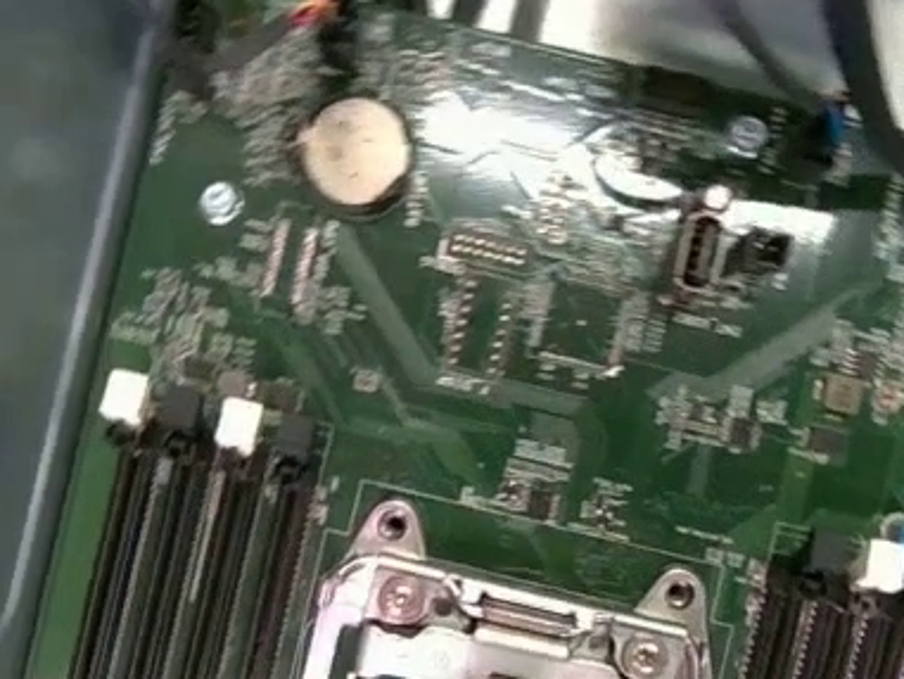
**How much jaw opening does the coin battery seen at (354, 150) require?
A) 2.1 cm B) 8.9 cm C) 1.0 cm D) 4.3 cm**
A

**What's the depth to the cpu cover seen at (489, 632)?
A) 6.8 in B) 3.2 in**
A

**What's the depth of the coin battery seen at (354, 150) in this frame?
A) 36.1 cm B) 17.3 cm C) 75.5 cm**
B

